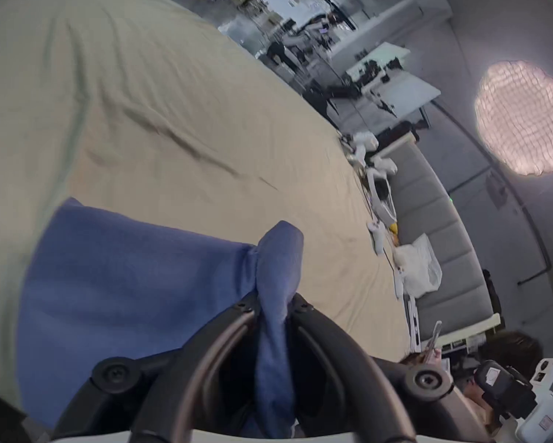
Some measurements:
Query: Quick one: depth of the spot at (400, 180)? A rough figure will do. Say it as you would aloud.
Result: one hundred five centimetres
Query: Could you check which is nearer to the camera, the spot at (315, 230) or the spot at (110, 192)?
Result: the spot at (110, 192)
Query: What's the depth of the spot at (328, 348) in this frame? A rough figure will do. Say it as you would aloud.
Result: six centimetres
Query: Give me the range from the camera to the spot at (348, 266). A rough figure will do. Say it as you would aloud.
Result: forty-five centimetres
